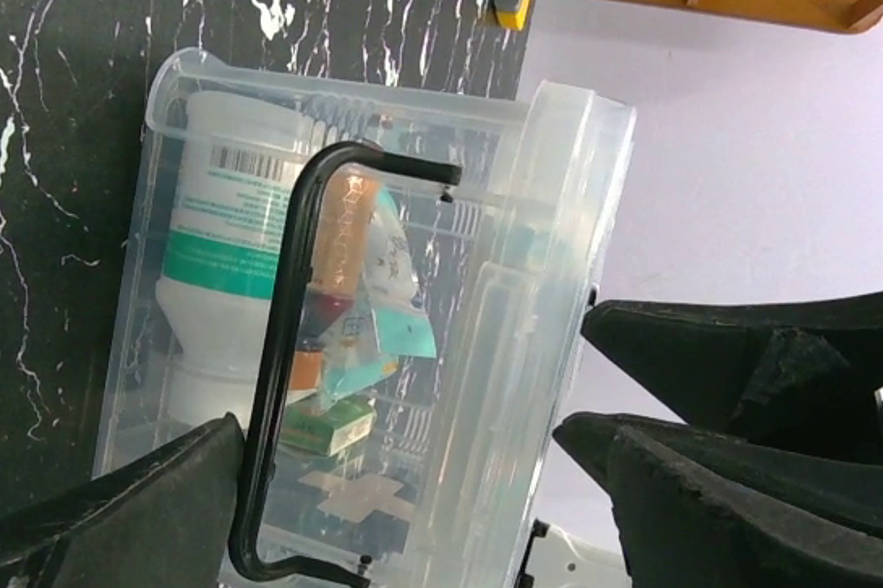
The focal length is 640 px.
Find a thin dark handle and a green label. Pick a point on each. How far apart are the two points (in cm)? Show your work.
Thin dark handle: at (307, 196), depth ≈ 12.3 cm
Green label: at (200, 261), depth ≈ 18.4 cm
Offset across the image ≈ 4.3 cm
Depth offset = 18.4 - 12.3 = 6.1 cm
Straight-line distance = sqrt(offset across the image^2 + depth offset^2) = sqrt(4.3^2 + 6.1^2) = 7.5 cm
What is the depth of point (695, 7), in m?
0.564
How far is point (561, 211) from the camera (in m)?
0.141
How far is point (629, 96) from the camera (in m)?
0.714
